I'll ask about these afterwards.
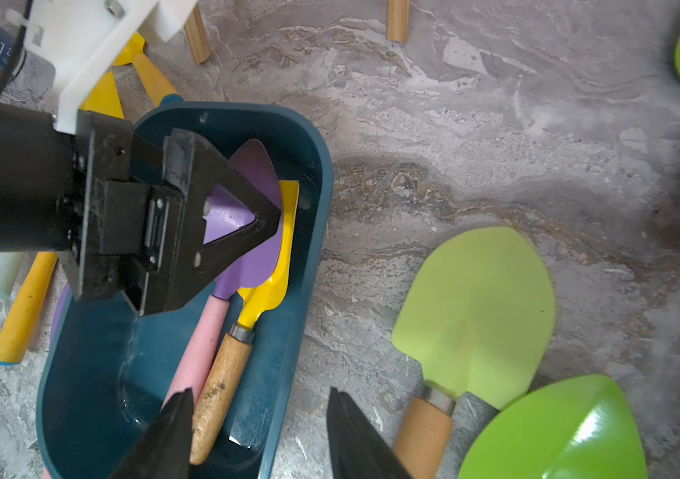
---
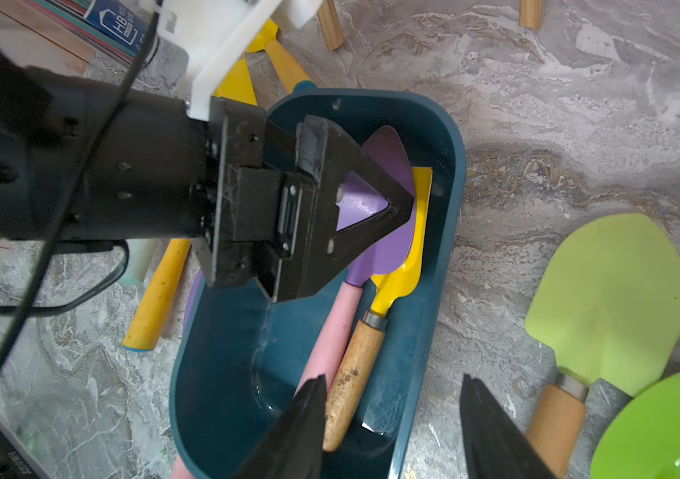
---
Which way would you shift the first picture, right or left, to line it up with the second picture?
right
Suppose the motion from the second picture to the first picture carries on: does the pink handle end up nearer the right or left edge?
left
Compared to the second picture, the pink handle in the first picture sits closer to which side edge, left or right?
left
